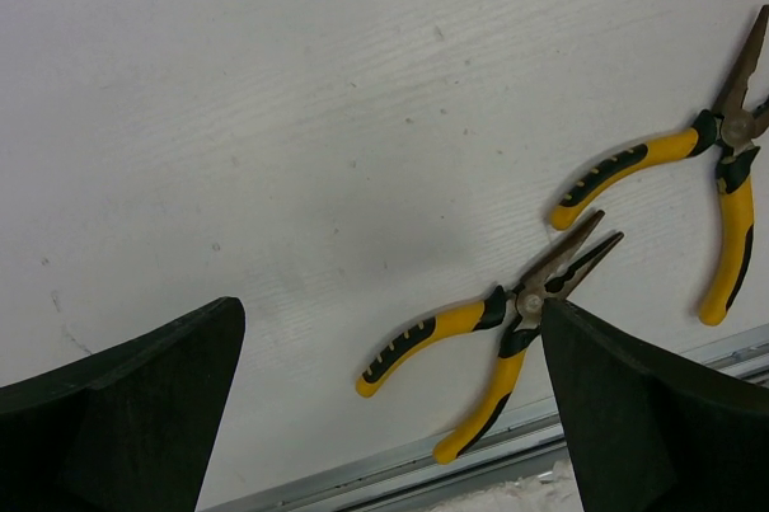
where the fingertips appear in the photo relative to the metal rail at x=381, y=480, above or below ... above
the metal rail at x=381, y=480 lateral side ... left
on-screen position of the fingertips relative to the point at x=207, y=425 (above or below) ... above
